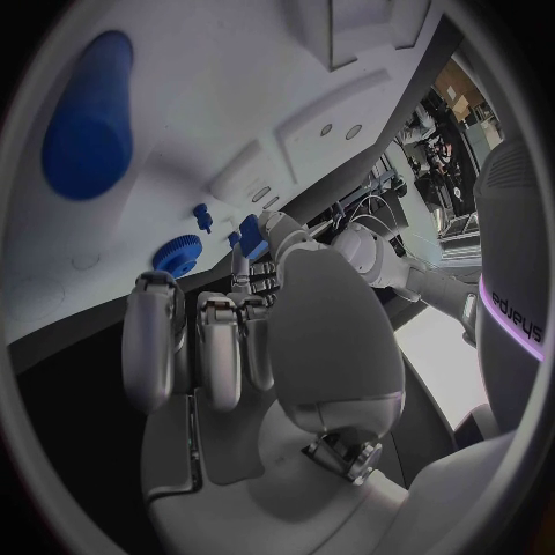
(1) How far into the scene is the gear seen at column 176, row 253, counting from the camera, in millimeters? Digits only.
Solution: 144
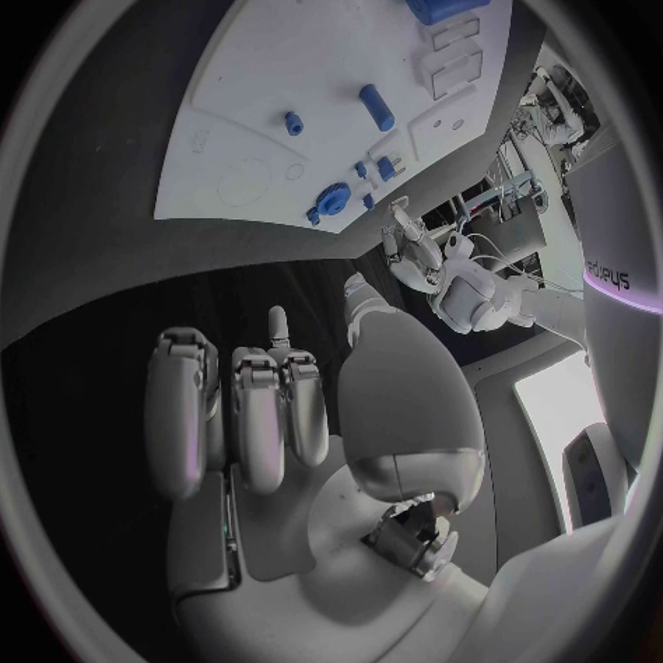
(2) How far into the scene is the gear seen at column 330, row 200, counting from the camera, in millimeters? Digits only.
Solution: 271
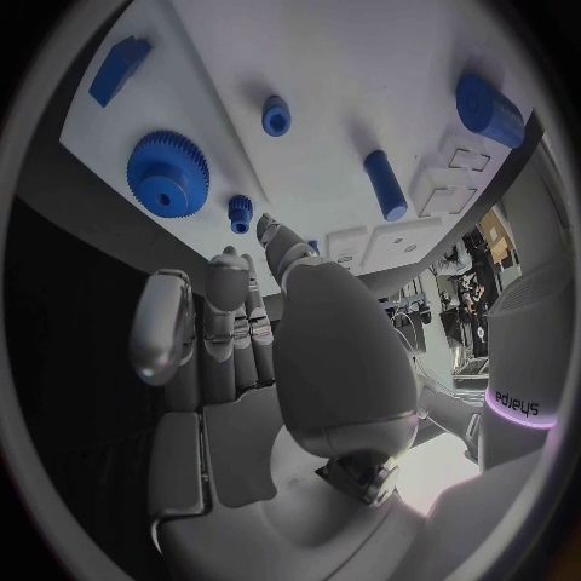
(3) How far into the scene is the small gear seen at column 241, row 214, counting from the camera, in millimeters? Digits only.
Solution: 123
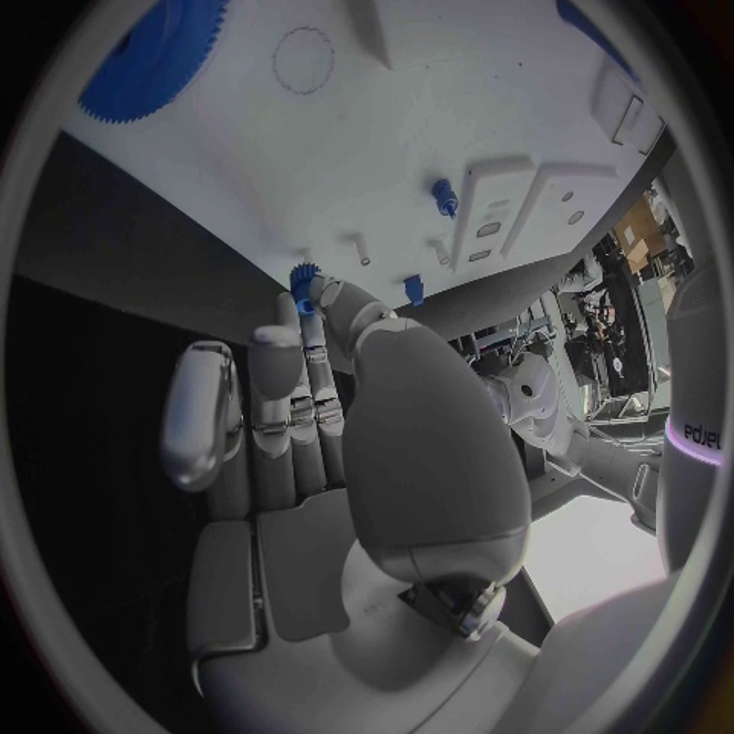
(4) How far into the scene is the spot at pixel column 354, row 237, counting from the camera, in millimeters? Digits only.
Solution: 141
